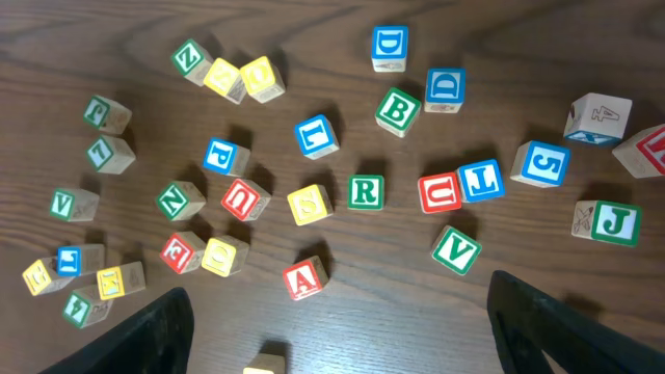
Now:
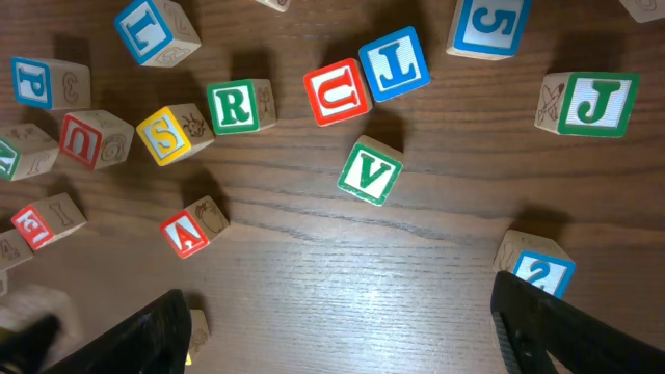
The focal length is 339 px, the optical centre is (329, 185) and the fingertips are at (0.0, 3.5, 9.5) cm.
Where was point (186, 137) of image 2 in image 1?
[324, 207]
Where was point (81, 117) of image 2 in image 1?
[245, 183]
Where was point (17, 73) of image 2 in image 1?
[212, 147]
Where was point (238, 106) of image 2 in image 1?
[369, 191]
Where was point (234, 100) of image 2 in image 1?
[367, 187]
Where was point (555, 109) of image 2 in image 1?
[587, 223]
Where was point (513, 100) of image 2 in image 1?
[556, 215]
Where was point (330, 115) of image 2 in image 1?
[434, 206]
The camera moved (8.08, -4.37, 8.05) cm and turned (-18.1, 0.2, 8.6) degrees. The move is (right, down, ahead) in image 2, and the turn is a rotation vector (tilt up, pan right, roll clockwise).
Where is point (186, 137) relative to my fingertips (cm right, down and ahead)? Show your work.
Match in image 1: (324, 207)
Lens distortion: small
Corrected for the turn = (324, 207) rotated by (18.1, -0.2, -8.6) degrees = (318, 99)
Disparity in x = 318 - 186 = 132 px
Pixels from centre = 318 - 329 = -11 px
Depth = (focal length * move right - pixels from centre * move ahead) / disparity = (339 * 8.08 - (-11) * 8.05) / 132 = (2739.12 - (-88.55)) / 132 = 2827.67 / 132 = 21.4 cm
Right of the camera = (x - centre x) * depth / focal length = (186 - 329) * 21.4 / 339 = -9.0 cm
Down from the camera = (y - centre y) * depth / focal length = (137 - 185) * 21.4 / 339 = -3.0 cm
From the fingertips = (right, down, depth) - fingertips = (-9.0, -3.0, 21.4) - (0.0, 3.5, 9.5) = (-9.0, -6.5, 11.9) cm
Would closing now pinch that exact spot? no
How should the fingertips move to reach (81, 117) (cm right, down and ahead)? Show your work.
Match in image 1: (245, 183)
Lens distortion: small
Corrected for the turn = (245, 183) rotated by (18.1, -0.2, -8.6) degrees = (232, 86)
Disparity in x = 232 - 81 = 151 px
Pixels from centre = 232 - 329 = -97 px
Depth = (focal length * move right - pixels from centre * move ahead) / disparity = (339 * 8.08 - (-97) * 8.05) / 151 = (2739.12 - (-780.85)) / 151 = 3519.97 / 151 = 23.3 cm
Right of the camera ~ -17.3 cm
Down from the camera ~ -4.7 cm
From the fingertips = (right, down, depth) - fingertips = (-17.3, -4.7, 23.3) - (0.0, 3.5, 9.5) = (-17.3, -8.2, 13.8) cm
Would closing now pinch that exact spot? no
